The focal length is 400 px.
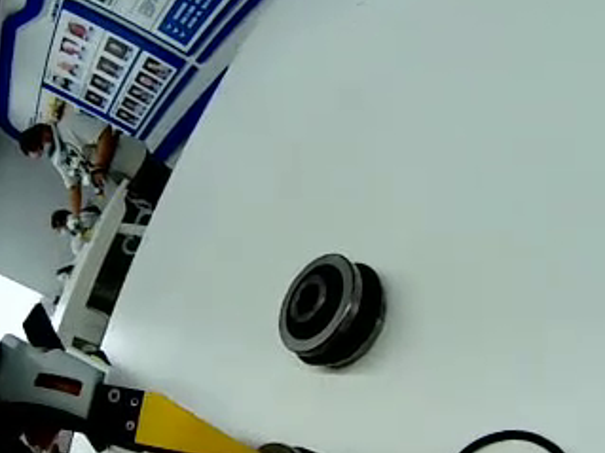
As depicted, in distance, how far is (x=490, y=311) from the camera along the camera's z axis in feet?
0.36

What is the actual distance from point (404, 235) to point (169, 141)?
350.3cm

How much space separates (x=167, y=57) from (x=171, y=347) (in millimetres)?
2784

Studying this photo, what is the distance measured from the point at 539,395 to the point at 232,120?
1.649 ft

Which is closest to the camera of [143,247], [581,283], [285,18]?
[581,283]

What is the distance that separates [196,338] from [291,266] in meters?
0.10

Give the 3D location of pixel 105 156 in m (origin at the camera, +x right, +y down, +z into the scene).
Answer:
(-1.099, -0.441, 2.077)

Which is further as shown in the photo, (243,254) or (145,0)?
(145,0)

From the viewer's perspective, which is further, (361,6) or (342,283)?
(361,6)

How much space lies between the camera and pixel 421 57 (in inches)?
8.82

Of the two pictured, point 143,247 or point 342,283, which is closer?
point 342,283

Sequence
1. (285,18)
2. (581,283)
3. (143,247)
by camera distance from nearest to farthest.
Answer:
(581,283), (143,247), (285,18)

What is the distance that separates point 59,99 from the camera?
3.04 meters

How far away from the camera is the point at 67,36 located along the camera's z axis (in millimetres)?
2439

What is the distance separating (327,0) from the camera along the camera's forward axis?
1.696 ft

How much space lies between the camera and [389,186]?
0.18m

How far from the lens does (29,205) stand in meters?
3.53

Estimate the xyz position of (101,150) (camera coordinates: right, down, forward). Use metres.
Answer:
(-1.124, -0.478, 2.073)

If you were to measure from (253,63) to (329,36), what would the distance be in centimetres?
29.4

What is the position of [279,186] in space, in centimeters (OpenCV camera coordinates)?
(-1.6, -2.8, 28.1)

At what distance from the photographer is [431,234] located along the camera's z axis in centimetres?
14.8

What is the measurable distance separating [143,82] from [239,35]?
0.93 metres

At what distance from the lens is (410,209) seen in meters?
0.16
